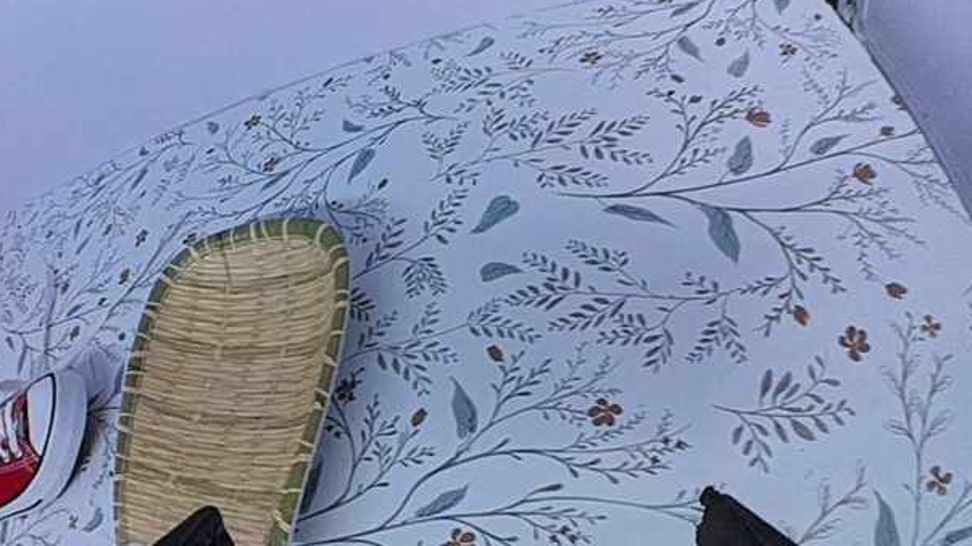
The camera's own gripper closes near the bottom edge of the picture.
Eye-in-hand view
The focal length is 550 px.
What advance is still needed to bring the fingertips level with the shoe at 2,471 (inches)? 5.5
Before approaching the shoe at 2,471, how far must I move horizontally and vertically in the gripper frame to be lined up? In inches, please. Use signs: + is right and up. -13.7, -7.3
